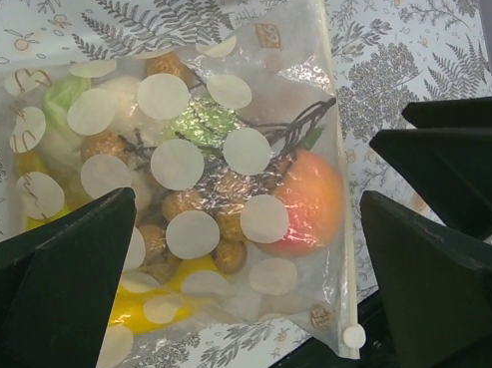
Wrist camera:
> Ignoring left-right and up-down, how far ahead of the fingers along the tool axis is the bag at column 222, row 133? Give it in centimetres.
That'd be 7.5cm.
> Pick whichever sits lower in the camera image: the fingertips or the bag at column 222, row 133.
The fingertips are lower in the camera image.
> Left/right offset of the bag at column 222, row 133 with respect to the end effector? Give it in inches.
Just about 0.6in to the left.
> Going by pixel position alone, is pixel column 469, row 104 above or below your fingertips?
Pixel column 469, row 104 appears above the fingertips in the photo.
